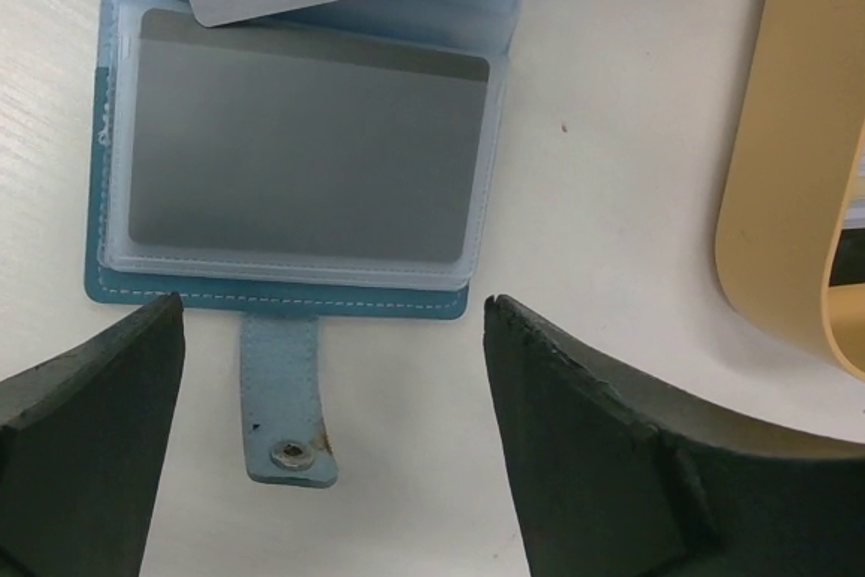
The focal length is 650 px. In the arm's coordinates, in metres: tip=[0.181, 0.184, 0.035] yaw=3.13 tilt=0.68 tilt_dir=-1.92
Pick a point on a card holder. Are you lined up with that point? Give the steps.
Card holder: at (289, 374)
Spot straight below the gripper: (314, 282)
Offset right in the picture ≈ -0.007 m
Offset up in the picture ≈ -0.026 m
Picture right, in the arm's axes = (cos(yaw), sin(yaw)) = (cos(3.13), sin(3.13)) = (-1.000, 0.012)
Picture up, in the arm's axes = (-sin(yaw), cos(yaw)) = (-0.012, -1.000)
Move = offset right × picture right + offset up × picture up = -0.007 × (-1.000, 0.012) + (-0.026) × (-0.012, -1.000) = (0.007, 0.026) m
Target = tip + move = (0.181, 0.184) + (0.007, 0.026) = (0.188, 0.210) m
Distance to move = √(0.007² + 0.026²) = 0.027 m
Lined up (within 0.02 m)? 0.027 ≥ 0.02, so no
